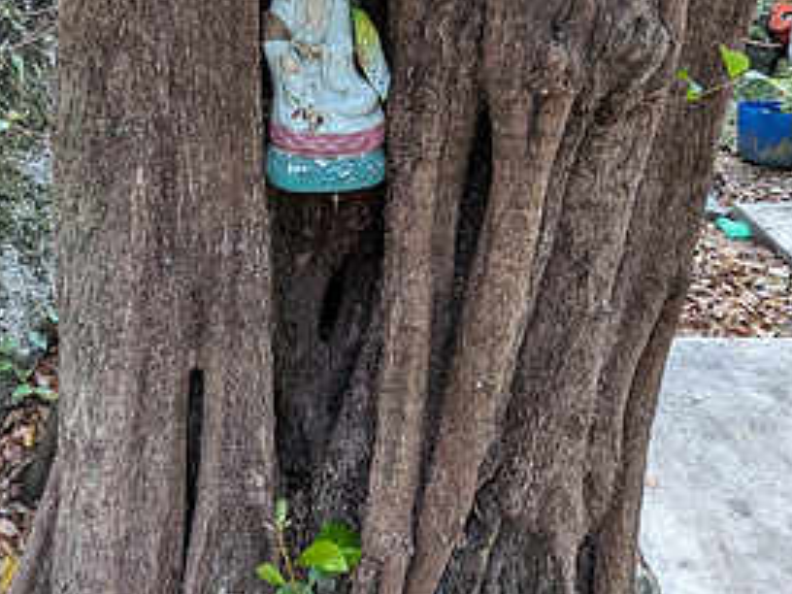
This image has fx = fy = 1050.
(1) what depth is the blue base of statue seen at <324, 170> at
Solution: 35.9 inches.
(2) How far is the blue base of statue seen at <324, 170> to the seated figure statue seen at <321, 74>?
Solution: 3.3 inches.
(3) The blue base of statue seen at <324, 170> length?
Solution: 4.0 inches.
